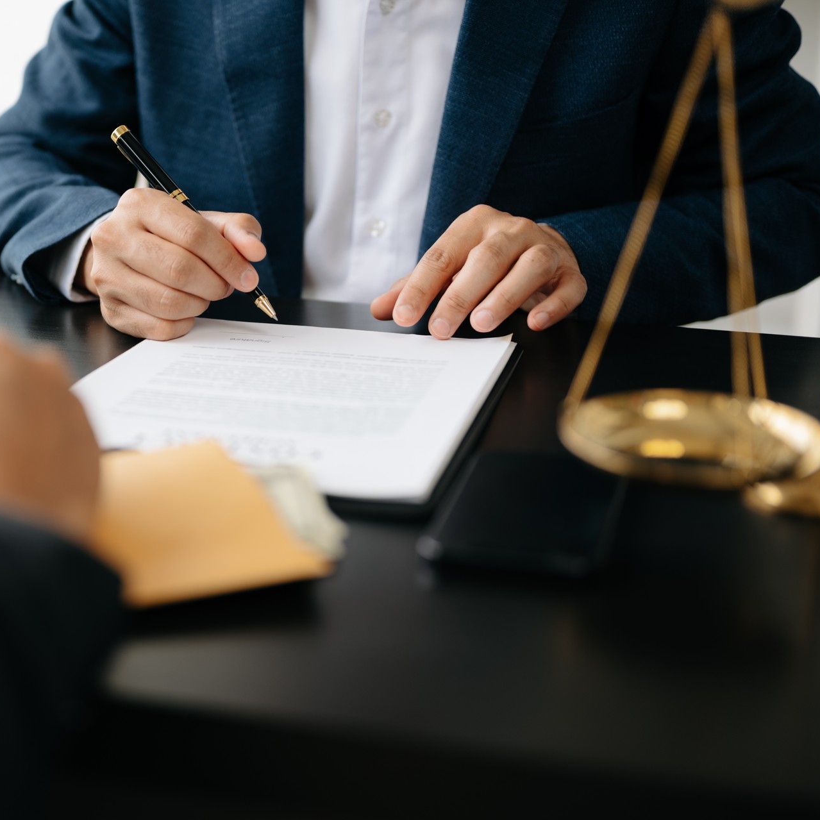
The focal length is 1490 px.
Seen from the camera, which is farther off, the yellow manila envelope at (132, 536) or the surface at (626, 36)?
Answer:
surface at (626, 36)
Camera distance of the white contract paper, in cm? Round it. Leave out the unit.
Answer:
78
Tell me the distance from the camera to the black clipboard. Give it in cm. Round it. Leave out the unit.
Answer:
69
distance from camera to the surface at (276, 647), in cm? Round it. Leave out the unit.
Answer:
55
